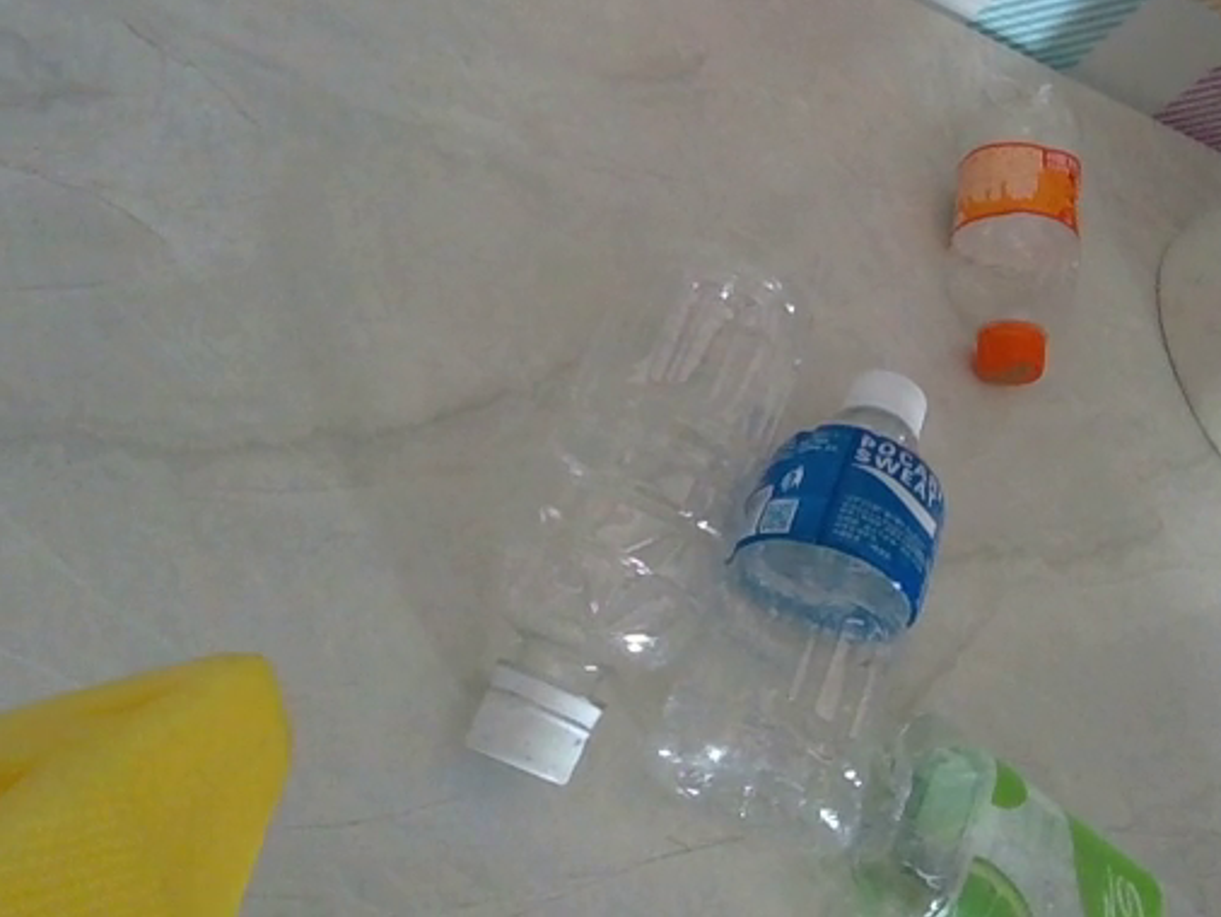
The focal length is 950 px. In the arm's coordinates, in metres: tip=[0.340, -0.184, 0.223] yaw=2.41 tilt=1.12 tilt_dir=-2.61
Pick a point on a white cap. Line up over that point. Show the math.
White cap: pixel (536, 725)
Going straight down, the gripper lands at: (336, 858)
Gap right in the image ≈ 0.037 m
Gap up in the image ≈ 0.031 m
Image right, in the arm's axes = (cos(yaw), sin(yaw)) = (cos(2.41), sin(2.41)) = (-0.744, 0.668)
Image up, in the arm's axes = (-sin(yaw), cos(yaw)) = (-0.668, -0.744)
Move = gap right · image right + gap up · image up = 0.037 · (-0.744, 0.668) + 0.031 · (-0.668, -0.744) = (-0.048, 0.002) m
Goal = tip + move = (0.340, -0.184) + (-0.048, 0.002) = (0.292, -0.182) m
Length of the move = √((-0.048)² + 0.002²) = 0.048 m
Already lined up (within 0.02 m)? 0.048 ≥ 0.02, so no
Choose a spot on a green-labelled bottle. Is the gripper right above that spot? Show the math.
Green-labelled bottle: pixel (1031, 860)
Going straight down, the gripper lands at: (336, 858)
Gap right in the image ≈ 0.179 m
Gap up in the image ≈ 0.002 m
Image right, in the arm's axes = (cos(yaw), sin(yaw)) = (cos(2.41), sin(2.41)) = (-0.744, 0.668)
Image up, in the arm's axes = (-sin(yaw), cos(yaw)) = (-0.668, -0.744)
Move = gap right · image right + gap up · image up = 0.179 · (-0.744, 0.668) + 0.002 · (-0.668, -0.744) = (-0.135, 0.118) m
Goal = tip + move = (0.340, -0.184) + (-0.135, 0.118) = (0.205, -0.066) m
Length of the move = √((-0.135)² + 0.118²) = 0.179 m
Lined up (within 0.02 m)? 0.179 ≥ 0.02, so no
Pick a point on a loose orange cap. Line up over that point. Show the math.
Loose orange cap: pixel (1009, 351)
Going straight down, the gripper lands at: (336, 858)
Gap right in the image ≈ 0.233 m
Gap up in the image ≈ 0.206 m
Image right, in the arm's axes = (cos(yaw), sin(yaw)) = (cos(2.41), sin(2.41)) = (-0.744, 0.668)
Image up, in the arm's axes = (-sin(yaw), cos(yaw)) = (-0.668, -0.744)
Move = gap right · image right + gap up · image up = 0.233 · (-0.744, 0.668) + 0.206 · (-0.668, -0.744) = (-0.311, 0.002) m
Goal = tip + move = (0.340, -0.184) + (-0.311, 0.002) = (0.029, -0.182) m
Length of the move = √((-0.311)² + 0.002²) = 0.311 m
Already lined up (within 0.02 m)? 0.311 ≥ 0.02, so no
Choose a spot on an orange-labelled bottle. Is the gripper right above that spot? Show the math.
Orange-labelled bottle: pixel (1019, 201)
Going straight down, the gripper lands at: (336, 858)
Gap right in the image ≈ 0.229 m
Gap up in the image ≈ 0.273 m
Image right, in the arm's axes = (cos(yaw), sin(yaw)) = (cos(2.41), sin(2.41)) = (-0.744, 0.668)
Image up, in the arm's axes = (-sin(yaw), cos(yaw)) = (-0.668, -0.744)
Move = gap right · image right + gap up · image up = 0.229 · (-0.744, 0.668) + 0.273 · (-0.668, -0.744) = (-0.353, -0.050) m
Goal = tip + move = (0.340, -0.184) + (-0.353, -0.050) = (-0.013, -0.234) m
Length of the move = √((-0.353)² + (-0.050)²) = 0.357 m
Lined up (within 0.02 m)? 0.357 ≥ 0.02, so no
